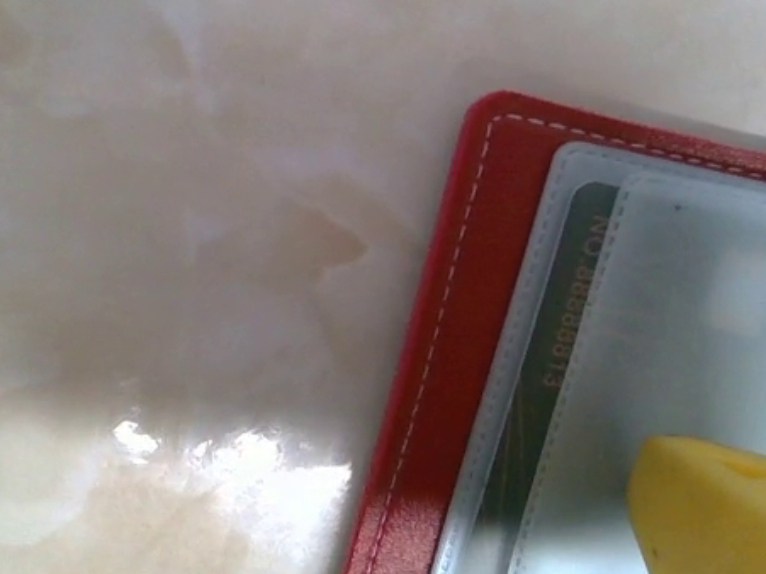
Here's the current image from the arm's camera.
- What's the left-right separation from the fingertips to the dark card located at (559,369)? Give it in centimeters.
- right 3.9 centimeters
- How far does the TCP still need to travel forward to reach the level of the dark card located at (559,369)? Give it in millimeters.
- about 11 millimeters
